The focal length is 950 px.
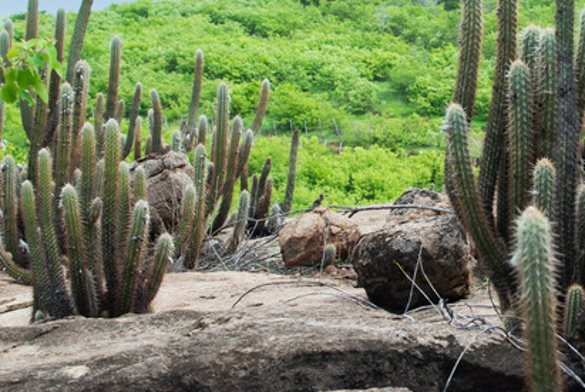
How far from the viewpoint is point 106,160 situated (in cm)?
695

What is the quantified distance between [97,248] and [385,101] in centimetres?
1699

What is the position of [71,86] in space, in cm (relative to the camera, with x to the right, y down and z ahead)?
(-189, -97, 870)

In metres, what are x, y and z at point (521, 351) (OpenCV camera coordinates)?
(1.07, 0.73, 4.39)

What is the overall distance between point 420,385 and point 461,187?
3.25 ft

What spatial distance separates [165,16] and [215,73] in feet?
23.3

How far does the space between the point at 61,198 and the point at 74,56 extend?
3.07m

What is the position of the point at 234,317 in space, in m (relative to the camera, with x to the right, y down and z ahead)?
(-0.30, 0.65, 5.35)

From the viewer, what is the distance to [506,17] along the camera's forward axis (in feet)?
16.9

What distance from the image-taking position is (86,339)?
5.10 m

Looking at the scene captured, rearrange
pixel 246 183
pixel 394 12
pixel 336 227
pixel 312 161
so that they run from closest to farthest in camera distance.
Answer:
pixel 336 227
pixel 246 183
pixel 312 161
pixel 394 12

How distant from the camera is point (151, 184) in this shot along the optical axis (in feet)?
33.9

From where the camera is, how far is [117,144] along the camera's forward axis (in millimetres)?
7035

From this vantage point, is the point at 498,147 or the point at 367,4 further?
the point at 367,4

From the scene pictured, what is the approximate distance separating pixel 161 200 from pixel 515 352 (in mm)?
6239

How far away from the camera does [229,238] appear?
9816 mm

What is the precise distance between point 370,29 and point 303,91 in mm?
5850

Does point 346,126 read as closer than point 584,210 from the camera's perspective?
No

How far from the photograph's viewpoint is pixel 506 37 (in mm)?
5121

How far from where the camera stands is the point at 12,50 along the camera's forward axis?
13.7ft

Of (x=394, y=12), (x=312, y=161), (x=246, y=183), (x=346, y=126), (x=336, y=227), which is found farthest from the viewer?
(x=394, y=12)

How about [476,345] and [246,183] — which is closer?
[476,345]

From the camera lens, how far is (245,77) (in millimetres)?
23685
